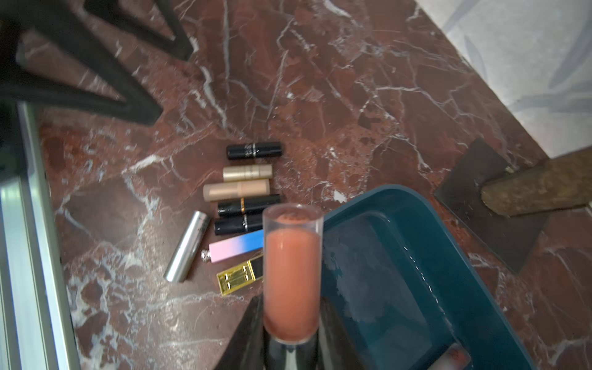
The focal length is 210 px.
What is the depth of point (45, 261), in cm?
23.6
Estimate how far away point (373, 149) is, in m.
0.325
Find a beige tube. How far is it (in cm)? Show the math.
Pixel: (227, 190)
Opposite edges: (203, 193), (269, 186)
Size in the image = sqrt((269 - 203)^2 + (193 - 186)^2) = 66 px
Real size: about 8.4 cm
Depth = focal length * real size / size in the image = 210 * 8.4 / 66 = 26.7 cm
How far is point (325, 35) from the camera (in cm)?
39.0
